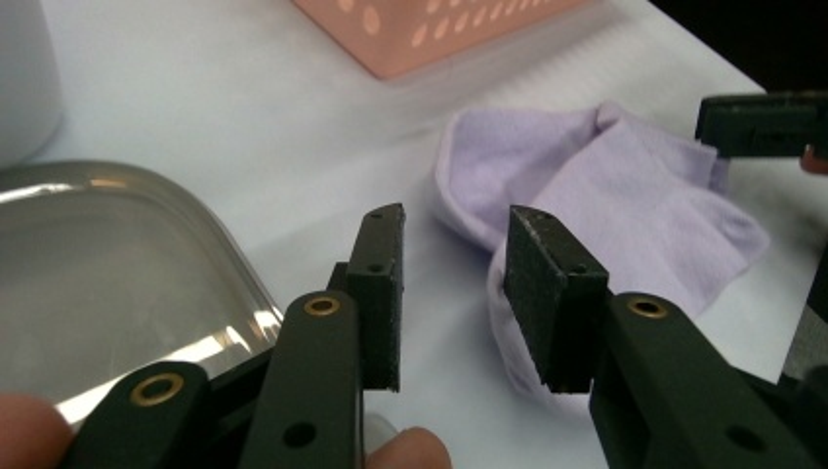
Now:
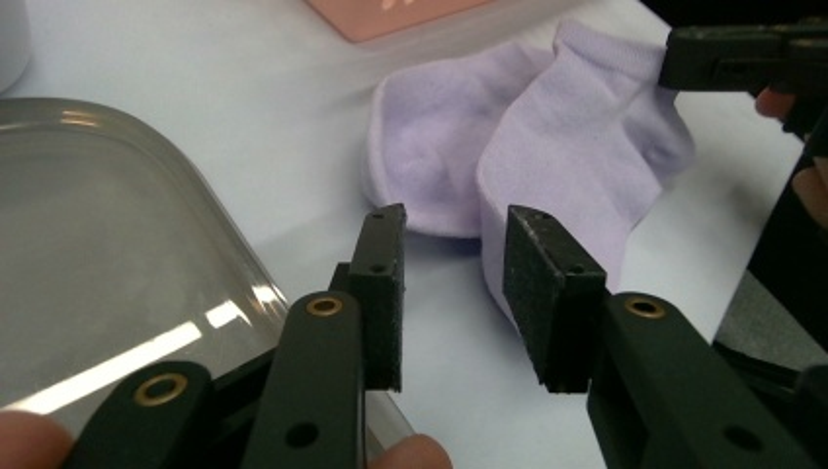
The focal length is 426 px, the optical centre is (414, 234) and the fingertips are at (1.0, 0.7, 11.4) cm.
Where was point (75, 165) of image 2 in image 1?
[99, 226]
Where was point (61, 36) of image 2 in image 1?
[92, 92]
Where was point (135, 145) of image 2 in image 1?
[161, 205]
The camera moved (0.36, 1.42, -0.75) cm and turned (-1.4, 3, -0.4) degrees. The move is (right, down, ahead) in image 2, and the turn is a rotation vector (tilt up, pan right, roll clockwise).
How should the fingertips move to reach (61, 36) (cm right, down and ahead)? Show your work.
In image 1: (92, 92)
Lens distortion: small
Corrected for the turn = (92, 92) rotated by (1.4, -3, 0.4) degrees = (53, 72)
Disparity in y = 72 − 36 = 36 px
Pixels from centre = 72 − 234 = -162 px
Depth = (focal length × move down − pixels from centre × move ahead) ÷ disparity = (426 × 1.42 − (-162) × (-0.75)) ÷ 36 = (604.92 − 121.5) ÷ 36 = 483.42 ÷ 36 = 13.4 cm
Right of the camera = (x − centre x) × depth ÷ focal length = (61 − 414) × 13.4 ÷ 426 = -11.1 cm
Down from the camera = (y − centre y) × depth ÷ focal length = (36 − 234) × 13.4 ÷ 426 = -6.2 cm
From the fingertips = (right, down, depth) − fingertips = (-11.1, -6.2, 13.4) − (1.0, 0.7, 11.4) = (-12.1, -6.9, 2.0) cm
Between the fingers? no
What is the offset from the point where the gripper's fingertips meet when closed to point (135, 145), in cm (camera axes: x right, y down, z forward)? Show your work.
In image 1: (161, 205)
Lens distortion: small
Corrected for the turn = (161, 205) rotated by (1.4, -3, 0.4) degrees = (130, 191)
Disparity in y = 191 − 145 = 46 px
Pixels from centre = 191 − 234 = -43 px
Depth = (focal length × move down − pixels from centre × move ahead) ÷ disparity = (426 × 1.42 − (-43) × (-0.75)) ÷ 46 = (604.92 − 32.25) ÷ 46 = 572.67 ÷ 46 = 12.4 cm
Right of the camera = (x − centre x) × depth ÷ focal length = (135 − 414) × 12.4 ÷ 426 = -8.1 cm
Down from the camera = (y − centre y) × depth ÷ focal length = (145 − 234) × 12.4 ÷ 426 = -2.6 cm
From the fingertips = (right, down, depth) − fingertips = (-8.1, -2.6, 12.4) − (1.0, 0.7, 11.4) = (-9.1, -3.3, 1.0) cm
Between the fingers? no
